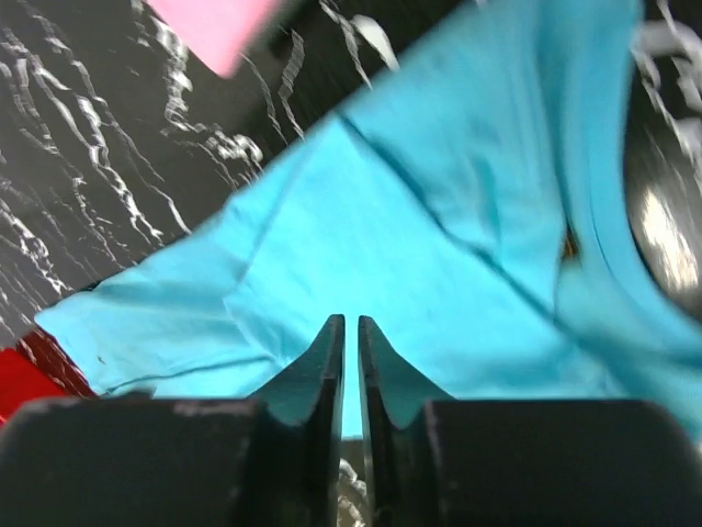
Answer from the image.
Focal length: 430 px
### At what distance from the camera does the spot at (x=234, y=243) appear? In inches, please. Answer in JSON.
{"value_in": 11.2}

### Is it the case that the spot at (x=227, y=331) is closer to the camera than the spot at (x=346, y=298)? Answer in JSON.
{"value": false}

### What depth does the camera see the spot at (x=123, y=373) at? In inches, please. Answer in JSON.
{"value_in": 19.8}

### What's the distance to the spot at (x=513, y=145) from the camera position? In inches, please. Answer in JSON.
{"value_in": 6.8}

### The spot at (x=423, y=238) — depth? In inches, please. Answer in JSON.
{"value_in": 8.5}

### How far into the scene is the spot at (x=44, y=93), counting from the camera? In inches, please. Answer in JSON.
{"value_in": 12.2}

